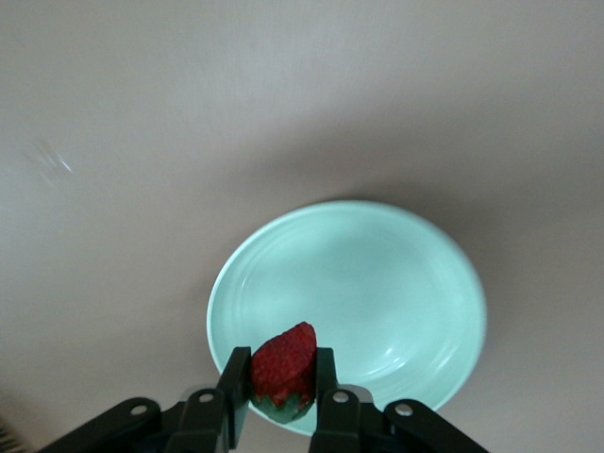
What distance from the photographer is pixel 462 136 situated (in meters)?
0.240

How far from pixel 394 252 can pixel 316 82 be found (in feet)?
0.417

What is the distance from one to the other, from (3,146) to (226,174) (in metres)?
0.158

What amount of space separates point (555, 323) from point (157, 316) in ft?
1.032

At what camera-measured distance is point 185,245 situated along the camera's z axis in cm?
27.4

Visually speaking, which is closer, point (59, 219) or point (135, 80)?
point (135, 80)

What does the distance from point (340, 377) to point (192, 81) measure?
0.250m

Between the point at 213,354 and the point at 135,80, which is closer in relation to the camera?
the point at 135,80

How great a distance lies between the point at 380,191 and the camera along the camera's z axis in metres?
0.254

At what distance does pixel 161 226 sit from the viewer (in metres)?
0.270

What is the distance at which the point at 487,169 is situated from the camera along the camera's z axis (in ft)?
0.807

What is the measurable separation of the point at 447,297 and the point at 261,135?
0.175 m

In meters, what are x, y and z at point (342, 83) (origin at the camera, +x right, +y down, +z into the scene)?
(0.024, -0.094, 0.233)

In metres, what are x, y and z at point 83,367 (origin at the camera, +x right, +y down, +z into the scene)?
(-0.193, 0.119, 0.315)

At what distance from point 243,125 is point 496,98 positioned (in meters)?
0.165

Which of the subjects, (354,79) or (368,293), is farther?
(368,293)

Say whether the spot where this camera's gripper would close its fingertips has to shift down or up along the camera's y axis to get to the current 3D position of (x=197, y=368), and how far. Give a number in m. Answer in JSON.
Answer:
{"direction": "down", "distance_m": 0.055}

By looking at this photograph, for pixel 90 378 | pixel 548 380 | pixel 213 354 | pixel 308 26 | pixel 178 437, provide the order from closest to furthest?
pixel 178 437 < pixel 308 26 < pixel 213 354 < pixel 548 380 < pixel 90 378

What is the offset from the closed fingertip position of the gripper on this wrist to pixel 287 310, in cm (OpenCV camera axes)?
(-0.3, 0.0, 11.9)

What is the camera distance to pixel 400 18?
0.720 ft

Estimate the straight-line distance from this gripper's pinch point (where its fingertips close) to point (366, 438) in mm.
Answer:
65

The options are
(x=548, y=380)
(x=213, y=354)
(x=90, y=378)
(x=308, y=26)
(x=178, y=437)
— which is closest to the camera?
(x=178, y=437)

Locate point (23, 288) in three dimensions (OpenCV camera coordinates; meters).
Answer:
(-0.227, 0.047, 0.292)

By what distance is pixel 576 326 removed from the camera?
0.281 meters

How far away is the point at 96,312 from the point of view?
11.68 inches

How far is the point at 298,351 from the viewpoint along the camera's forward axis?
14.9cm

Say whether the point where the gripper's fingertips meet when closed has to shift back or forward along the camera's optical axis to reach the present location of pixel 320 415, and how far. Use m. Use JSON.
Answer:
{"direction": "back", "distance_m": 0.057}
